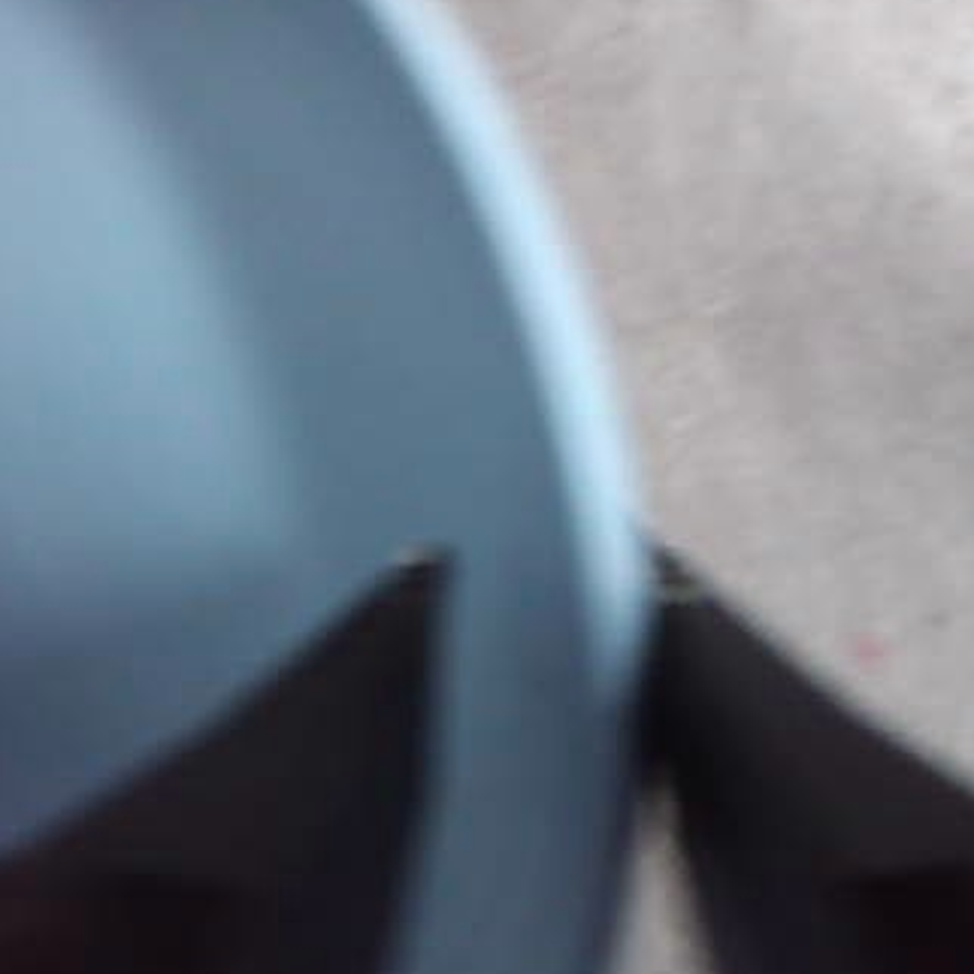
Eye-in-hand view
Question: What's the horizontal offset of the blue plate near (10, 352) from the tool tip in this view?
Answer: left: 7.3 centimeters

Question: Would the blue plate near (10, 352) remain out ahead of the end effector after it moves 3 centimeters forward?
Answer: yes

